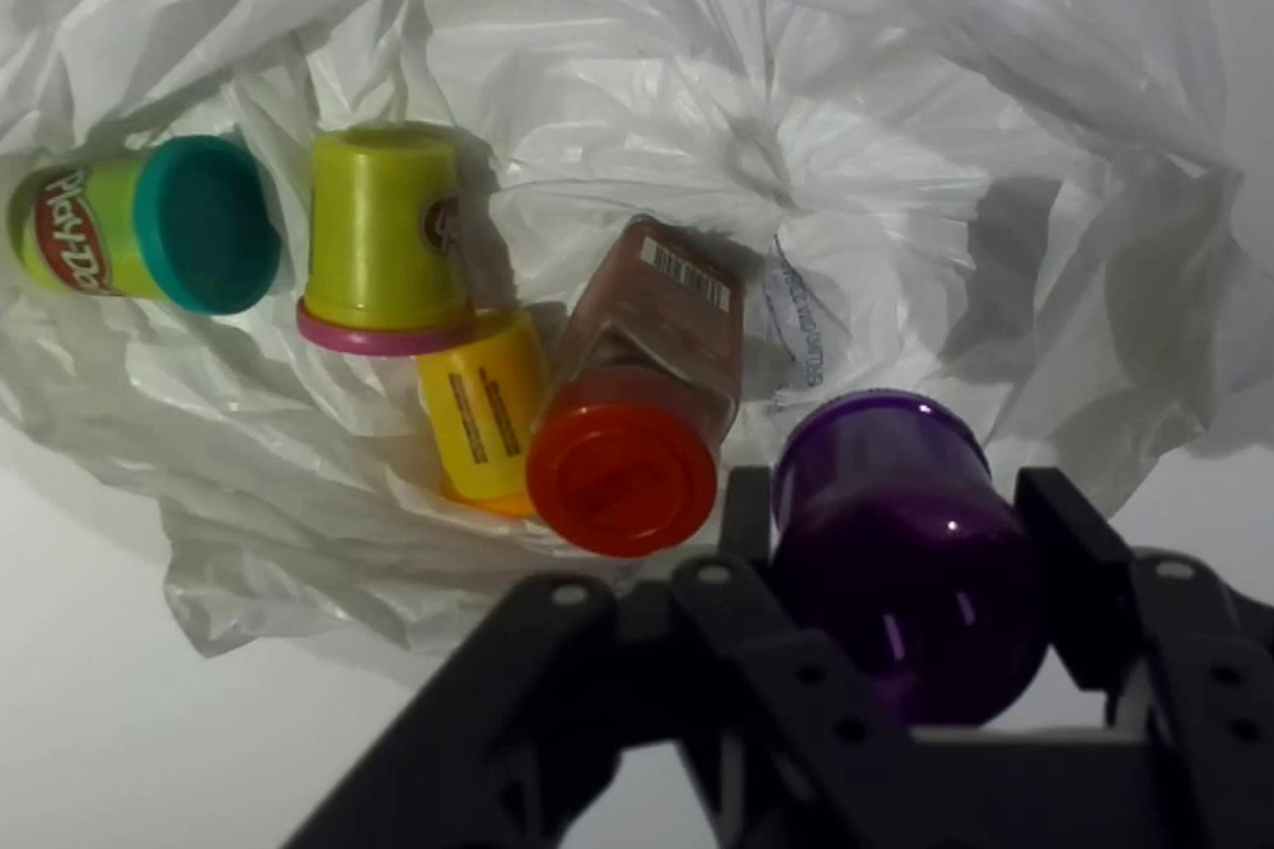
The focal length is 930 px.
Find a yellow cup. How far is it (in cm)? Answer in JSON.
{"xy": [482, 376], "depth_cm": 27.7}
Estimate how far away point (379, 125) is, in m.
0.265
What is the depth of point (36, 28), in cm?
21.4
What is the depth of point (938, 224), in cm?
28.3
